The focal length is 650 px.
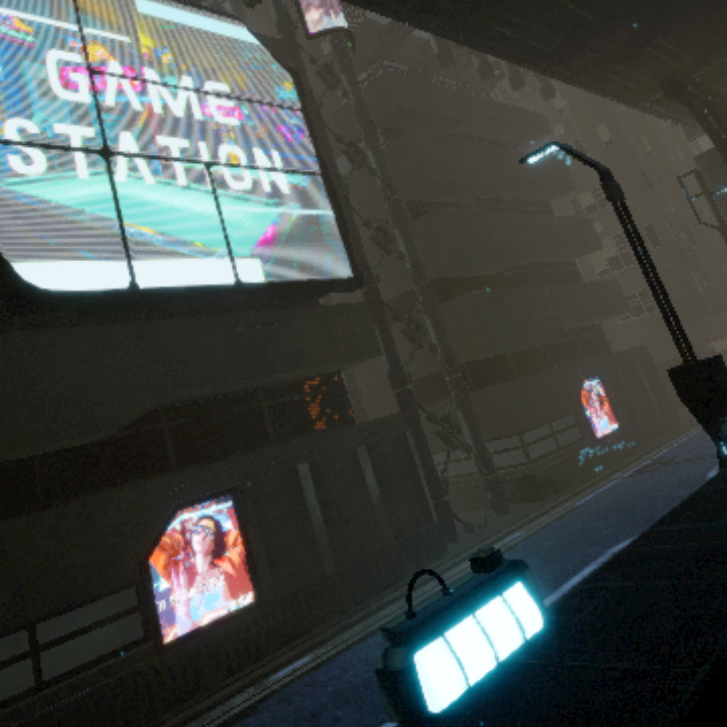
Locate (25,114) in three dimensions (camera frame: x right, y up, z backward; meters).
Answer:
(-6.61, 4.84, -11.35)

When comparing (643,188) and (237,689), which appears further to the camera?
(643,188)

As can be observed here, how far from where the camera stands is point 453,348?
2195 cm

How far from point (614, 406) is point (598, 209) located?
50.4 feet

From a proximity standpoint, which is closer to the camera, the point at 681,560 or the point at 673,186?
the point at 681,560

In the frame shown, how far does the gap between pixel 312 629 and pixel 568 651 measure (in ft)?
34.1

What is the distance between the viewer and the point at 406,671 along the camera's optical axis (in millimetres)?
3463

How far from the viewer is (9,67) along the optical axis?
1132 centimetres

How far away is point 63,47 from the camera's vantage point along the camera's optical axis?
12330mm

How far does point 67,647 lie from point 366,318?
1004cm

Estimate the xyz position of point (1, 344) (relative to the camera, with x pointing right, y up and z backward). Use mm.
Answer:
(-6151, 304, -10396)

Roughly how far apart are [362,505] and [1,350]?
8.46m

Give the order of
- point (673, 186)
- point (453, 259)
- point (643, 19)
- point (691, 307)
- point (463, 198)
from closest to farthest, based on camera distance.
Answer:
1. point (643, 19)
2. point (453, 259)
3. point (463, 198)
4. point (691, 307)
5. point (673, 186)

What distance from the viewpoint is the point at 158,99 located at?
45.4 feet

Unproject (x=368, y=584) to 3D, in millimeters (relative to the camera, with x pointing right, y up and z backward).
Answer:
(10, -4567, -14849)

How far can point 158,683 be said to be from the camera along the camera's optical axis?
11.1m

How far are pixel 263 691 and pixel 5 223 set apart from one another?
351 inches

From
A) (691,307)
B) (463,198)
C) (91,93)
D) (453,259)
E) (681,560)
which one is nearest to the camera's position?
(681,560)

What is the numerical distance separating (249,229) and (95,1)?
254 inches

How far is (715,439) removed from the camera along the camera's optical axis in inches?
380

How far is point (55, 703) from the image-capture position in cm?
994

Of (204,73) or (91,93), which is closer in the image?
(91,93)

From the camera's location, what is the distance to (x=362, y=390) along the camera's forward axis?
81.5 ft
